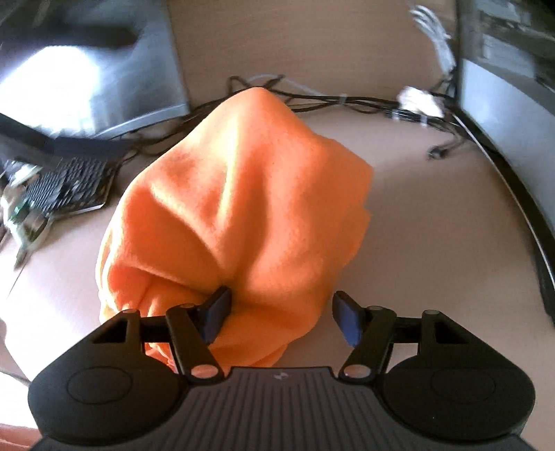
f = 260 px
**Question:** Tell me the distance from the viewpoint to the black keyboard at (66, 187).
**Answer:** 14.9 inches

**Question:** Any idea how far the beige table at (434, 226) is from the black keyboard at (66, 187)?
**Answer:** 23.7 inches

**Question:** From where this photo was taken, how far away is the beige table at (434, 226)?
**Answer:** 8.6 inches

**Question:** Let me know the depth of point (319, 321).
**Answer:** 7.2 inches

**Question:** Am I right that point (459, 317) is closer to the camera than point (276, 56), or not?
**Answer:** yes

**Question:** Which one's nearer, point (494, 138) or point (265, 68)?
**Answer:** point (494, 138)

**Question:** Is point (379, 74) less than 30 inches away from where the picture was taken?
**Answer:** yes

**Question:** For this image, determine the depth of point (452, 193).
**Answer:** 9.4 inches

